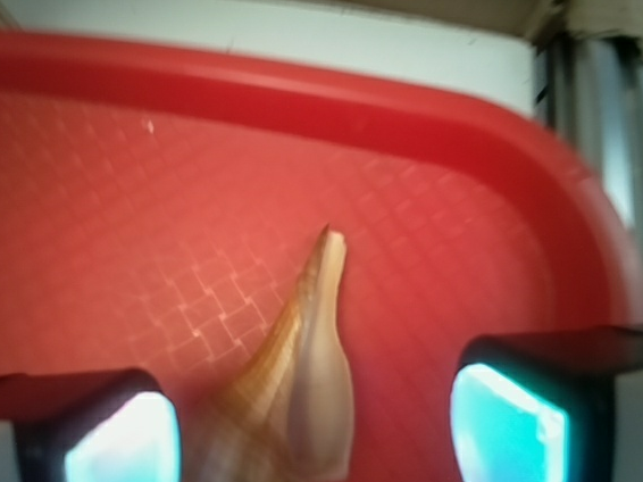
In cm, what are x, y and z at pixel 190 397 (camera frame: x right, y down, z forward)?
(-3.6, 4.2, 10.0)

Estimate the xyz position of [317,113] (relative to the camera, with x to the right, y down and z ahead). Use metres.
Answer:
(-0.001, -0.039, 0.115)

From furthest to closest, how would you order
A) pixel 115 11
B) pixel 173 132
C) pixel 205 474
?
pixel 115 11 → pixel 173 132 → pixel 205 474

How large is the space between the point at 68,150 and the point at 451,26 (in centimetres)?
14.8

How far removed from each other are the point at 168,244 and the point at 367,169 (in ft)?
0.21

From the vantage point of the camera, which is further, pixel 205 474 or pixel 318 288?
pixel 318 288

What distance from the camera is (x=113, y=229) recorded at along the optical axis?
11.1 cm

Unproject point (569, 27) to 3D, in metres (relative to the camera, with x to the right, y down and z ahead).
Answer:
(0.093, -0.079, 0.131)

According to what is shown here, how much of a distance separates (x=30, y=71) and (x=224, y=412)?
0.427 ft

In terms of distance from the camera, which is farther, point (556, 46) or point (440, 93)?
point (556, 46)

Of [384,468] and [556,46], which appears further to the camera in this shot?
[556,46]

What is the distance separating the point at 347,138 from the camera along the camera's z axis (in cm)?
11.9

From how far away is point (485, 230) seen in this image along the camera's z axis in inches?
4.51

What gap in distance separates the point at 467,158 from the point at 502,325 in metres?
0.05

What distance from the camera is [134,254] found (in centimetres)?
11.0

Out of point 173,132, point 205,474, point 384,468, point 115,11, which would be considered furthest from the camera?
point 115,11

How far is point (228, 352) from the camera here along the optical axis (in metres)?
0.10

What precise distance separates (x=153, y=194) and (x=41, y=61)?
2.44 inches

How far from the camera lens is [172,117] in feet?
0.40

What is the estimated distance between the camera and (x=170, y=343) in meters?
0.10

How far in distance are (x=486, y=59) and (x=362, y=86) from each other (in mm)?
64

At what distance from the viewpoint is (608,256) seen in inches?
3.83

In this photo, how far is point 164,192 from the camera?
0.377ft
